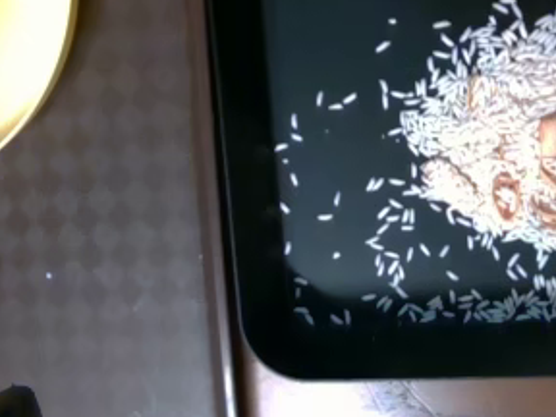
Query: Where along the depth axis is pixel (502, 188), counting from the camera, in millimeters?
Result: 255
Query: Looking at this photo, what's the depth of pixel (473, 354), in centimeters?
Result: 25.4
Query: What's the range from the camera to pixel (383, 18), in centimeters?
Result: 25.9
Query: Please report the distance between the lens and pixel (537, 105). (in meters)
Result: 0.247
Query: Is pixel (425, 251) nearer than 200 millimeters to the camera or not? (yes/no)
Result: no
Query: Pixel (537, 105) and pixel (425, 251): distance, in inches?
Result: 3.0
